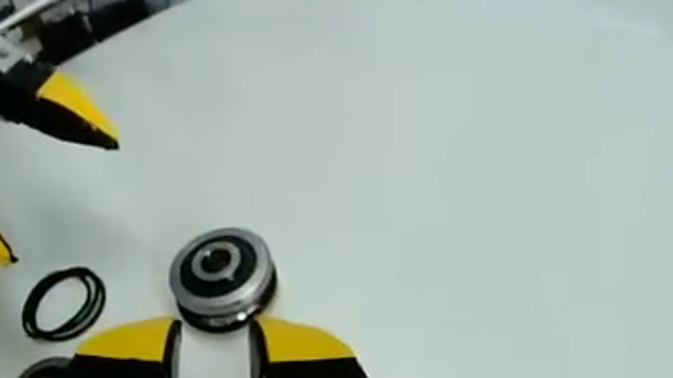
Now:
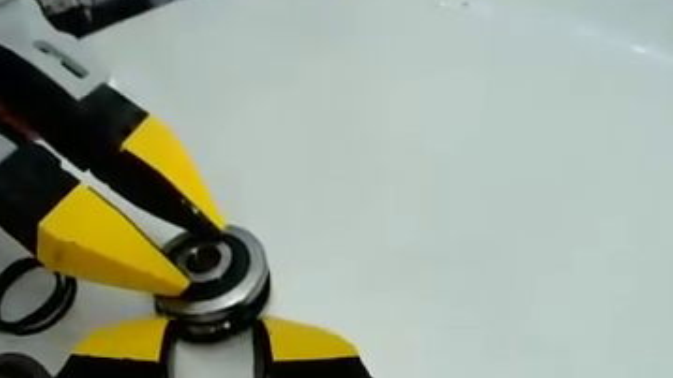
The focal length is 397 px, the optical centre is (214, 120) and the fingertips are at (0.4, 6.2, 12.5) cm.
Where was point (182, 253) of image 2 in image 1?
[197, 255]
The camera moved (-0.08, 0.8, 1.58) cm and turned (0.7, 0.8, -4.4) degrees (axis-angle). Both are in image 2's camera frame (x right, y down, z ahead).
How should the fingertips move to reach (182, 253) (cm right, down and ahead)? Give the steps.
Match in image 1: (197, 255)
Lens distortion: small
Without the rotation = (197, 255) rotated by (-0.7, -0.8, 4.4) degrees = (181, 259)
Parallax in y = 259 - 253 = 6 px, too small to triangulate
Depth ≈ 13.3 cm
Right of the camera = (x - centre x) * depth / focal length = (182 - 214) * 13.3 / 397 = -1.1 cm
Down from the camera = (y - centre y) * depth / focal length = (253 - 120) * 13.3 / 397 = 4.5 cm
Offset = (right, down, depth) - fingertips = (-1.1, 4.5, 13.3) - (0.4, 6.2, 12.5) = (-1.5, -1.7, 0.8) cm
Between the fingers? maybe
